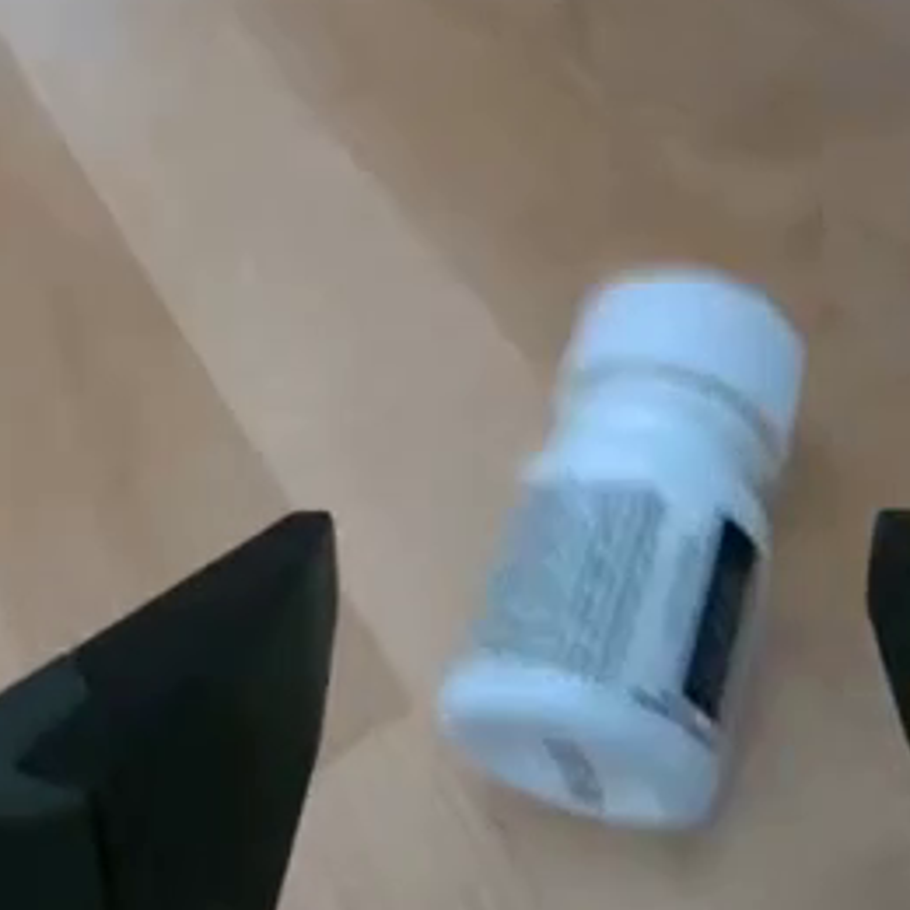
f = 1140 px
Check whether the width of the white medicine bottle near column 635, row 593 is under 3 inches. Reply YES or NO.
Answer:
YES.
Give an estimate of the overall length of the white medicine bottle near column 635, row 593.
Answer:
Maybe 2.9 inches.
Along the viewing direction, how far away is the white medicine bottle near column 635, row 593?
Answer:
5.2 inches or so.
